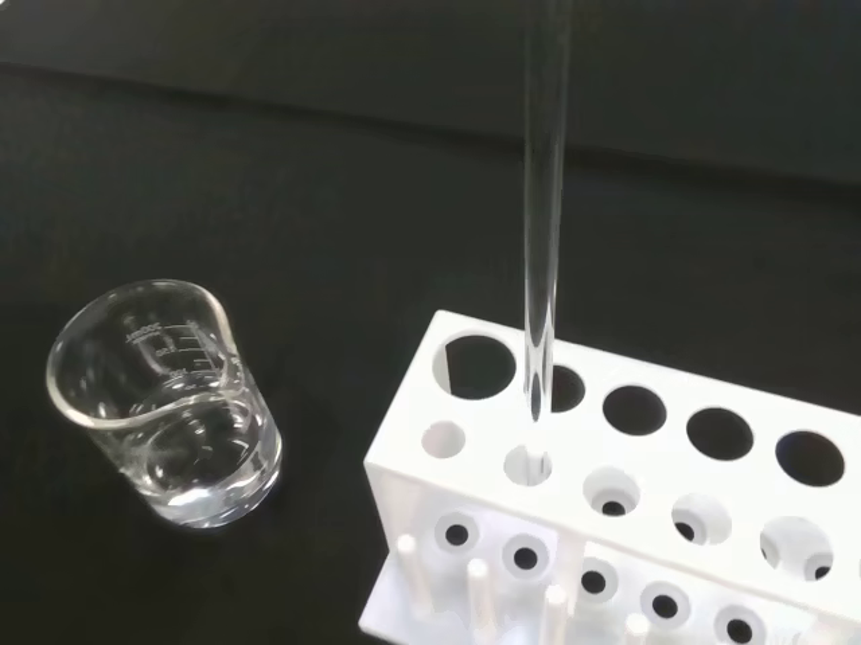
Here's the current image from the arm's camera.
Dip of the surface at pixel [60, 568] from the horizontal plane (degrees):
0
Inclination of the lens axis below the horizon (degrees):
52
